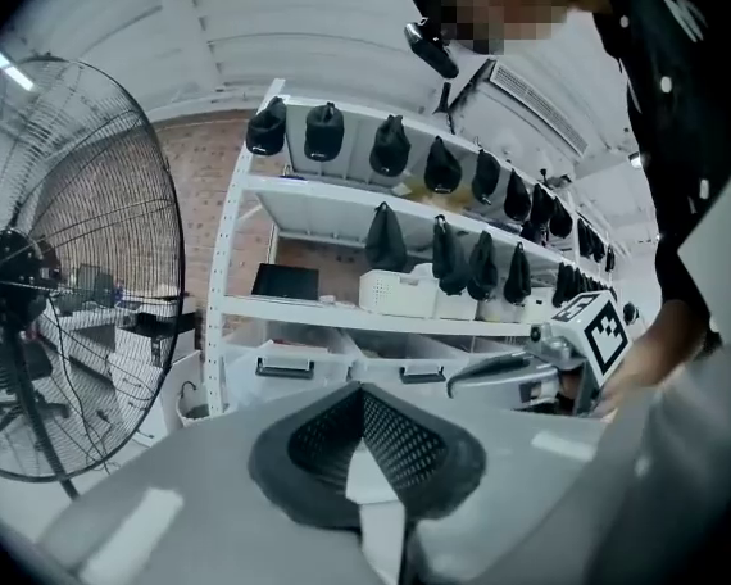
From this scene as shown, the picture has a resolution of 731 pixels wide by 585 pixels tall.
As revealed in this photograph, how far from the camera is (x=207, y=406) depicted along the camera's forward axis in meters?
0.918

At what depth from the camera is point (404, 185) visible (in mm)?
779

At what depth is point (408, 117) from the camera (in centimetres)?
117.8

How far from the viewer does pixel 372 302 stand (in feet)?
2.084

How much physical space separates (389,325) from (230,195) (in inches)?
27.55

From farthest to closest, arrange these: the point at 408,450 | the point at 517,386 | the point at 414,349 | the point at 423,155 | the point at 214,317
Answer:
the point at 414,349
the point at 423,155
the point at 214,317
the point at 517,386
the point at 408,450

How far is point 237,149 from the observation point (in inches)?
41.90

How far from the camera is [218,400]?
52.4 centimetres

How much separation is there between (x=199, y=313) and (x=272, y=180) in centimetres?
107.7

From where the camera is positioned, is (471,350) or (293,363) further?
(471,350)

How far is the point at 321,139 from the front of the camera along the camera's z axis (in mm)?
533

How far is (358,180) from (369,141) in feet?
1.306

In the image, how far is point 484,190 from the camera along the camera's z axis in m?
0.688

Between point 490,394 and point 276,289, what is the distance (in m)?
0.831

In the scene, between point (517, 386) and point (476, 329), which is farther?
point (476, 329)

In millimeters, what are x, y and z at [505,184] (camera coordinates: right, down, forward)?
(812, -615, 882)

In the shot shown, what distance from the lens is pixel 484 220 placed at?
142.7 centimetres

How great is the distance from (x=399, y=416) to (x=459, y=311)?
76.9cm

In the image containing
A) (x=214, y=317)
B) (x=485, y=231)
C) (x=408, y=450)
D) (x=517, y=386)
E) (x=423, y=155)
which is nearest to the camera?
(x=408, y=450)

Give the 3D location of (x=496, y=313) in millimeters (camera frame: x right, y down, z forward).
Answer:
(616, 102, 811)

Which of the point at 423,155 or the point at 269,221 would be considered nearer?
the point at 423,155

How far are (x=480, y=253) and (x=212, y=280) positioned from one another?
978mm

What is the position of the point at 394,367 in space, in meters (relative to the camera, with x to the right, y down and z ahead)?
(0.092, 0.239, 0.592)
